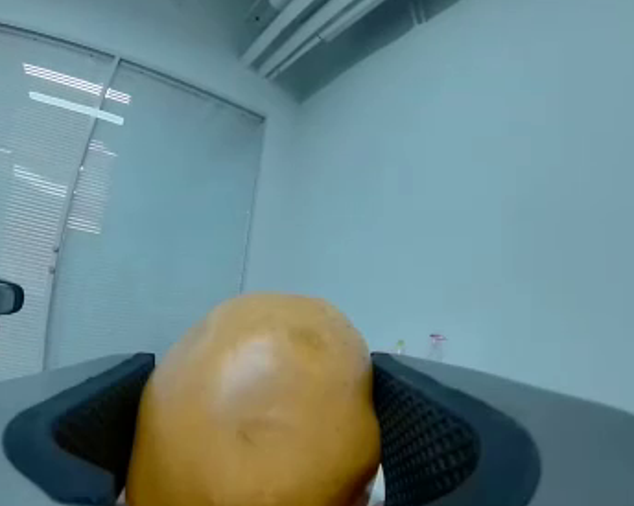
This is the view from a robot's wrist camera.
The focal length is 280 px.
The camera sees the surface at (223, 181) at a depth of 1.78 m.
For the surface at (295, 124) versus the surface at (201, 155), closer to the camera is the surface at (201, 155).
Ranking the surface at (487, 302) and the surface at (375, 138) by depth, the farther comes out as the surface at (375, 138).
